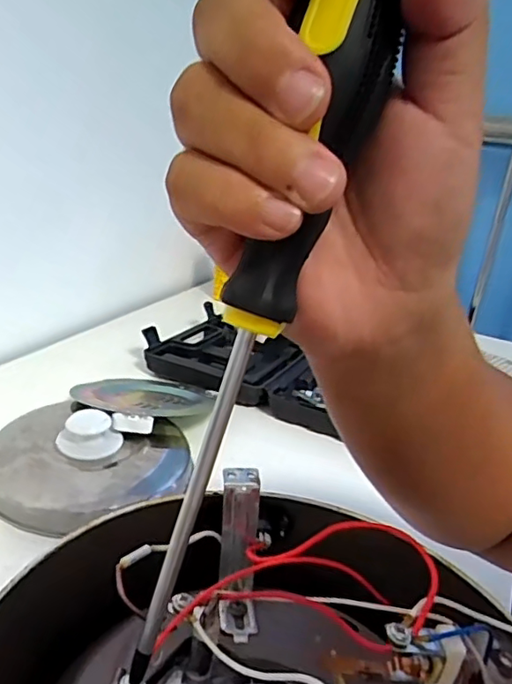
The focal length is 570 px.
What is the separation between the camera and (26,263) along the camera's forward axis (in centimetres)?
73.4

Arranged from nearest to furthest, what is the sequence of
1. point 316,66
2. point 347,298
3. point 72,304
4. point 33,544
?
point 316,66
point 347,298
point 33,544
point 72,304

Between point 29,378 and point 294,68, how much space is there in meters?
0.657

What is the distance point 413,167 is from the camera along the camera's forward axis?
15.3 cm

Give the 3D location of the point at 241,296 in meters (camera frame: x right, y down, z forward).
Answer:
(-0.004, -0.012, 0.155)

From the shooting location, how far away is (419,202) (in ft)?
0.507

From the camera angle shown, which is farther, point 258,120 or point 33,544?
point 33,544

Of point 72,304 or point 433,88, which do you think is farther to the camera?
point 72,304

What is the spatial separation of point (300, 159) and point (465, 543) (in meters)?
0.261

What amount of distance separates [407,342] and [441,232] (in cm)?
3.8

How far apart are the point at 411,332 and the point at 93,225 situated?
0.574m

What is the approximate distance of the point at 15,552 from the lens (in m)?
0.423

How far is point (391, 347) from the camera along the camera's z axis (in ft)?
0.599

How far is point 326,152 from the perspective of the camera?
0.139 meters

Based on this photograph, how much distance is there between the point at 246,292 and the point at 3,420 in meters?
0.542

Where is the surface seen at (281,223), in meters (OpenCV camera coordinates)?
(0.006, -0.029, 0.143)

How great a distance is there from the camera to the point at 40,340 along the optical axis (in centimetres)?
84.8

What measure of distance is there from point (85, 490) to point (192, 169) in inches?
14.70

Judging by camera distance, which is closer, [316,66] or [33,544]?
[316,66]

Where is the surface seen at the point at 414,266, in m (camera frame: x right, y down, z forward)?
(0.045, -0.021, 0.165)

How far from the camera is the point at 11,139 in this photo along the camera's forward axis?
563 mm

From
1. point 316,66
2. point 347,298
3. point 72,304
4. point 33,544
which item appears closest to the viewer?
point 316,66

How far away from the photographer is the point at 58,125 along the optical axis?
53.8 centimetres
